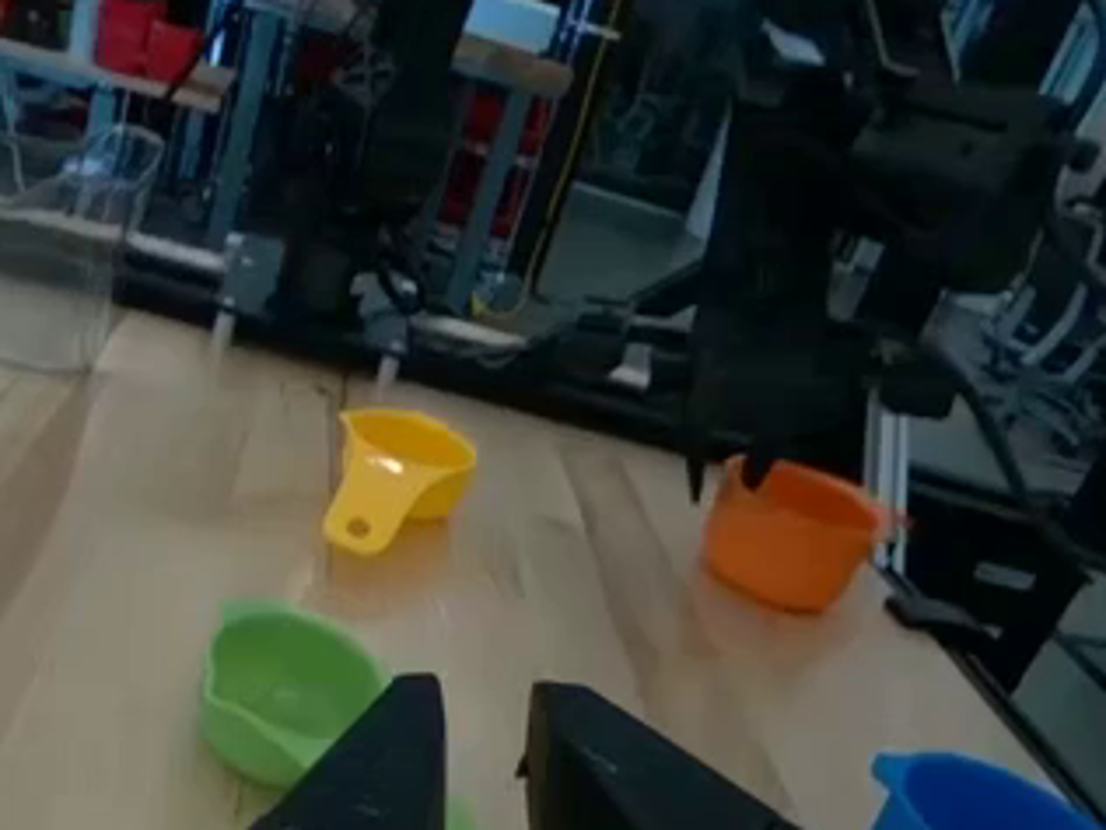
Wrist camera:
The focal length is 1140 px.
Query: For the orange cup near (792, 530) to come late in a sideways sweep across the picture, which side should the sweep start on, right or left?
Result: left
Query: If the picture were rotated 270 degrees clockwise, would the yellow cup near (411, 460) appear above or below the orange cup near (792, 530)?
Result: below
